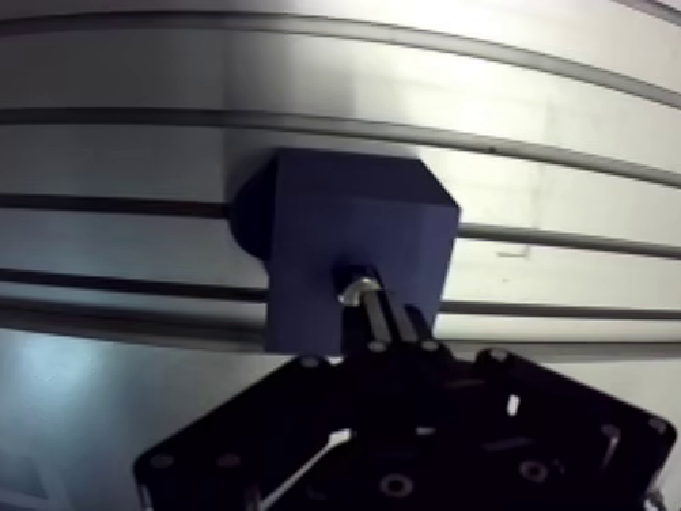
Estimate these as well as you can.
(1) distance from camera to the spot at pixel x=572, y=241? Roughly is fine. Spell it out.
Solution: thirty centimetres
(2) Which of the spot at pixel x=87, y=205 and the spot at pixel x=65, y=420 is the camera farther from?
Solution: the spot at pixel x=65, y=420
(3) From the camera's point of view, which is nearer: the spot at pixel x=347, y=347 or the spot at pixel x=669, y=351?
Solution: the spot at pixel x=347, y=347
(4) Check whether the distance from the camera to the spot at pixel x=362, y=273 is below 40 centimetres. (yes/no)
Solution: yes
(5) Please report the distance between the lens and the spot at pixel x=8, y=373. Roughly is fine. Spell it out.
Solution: twenty-nine centimetres
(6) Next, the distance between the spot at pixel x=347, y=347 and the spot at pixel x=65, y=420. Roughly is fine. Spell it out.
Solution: twenty-six centimetres
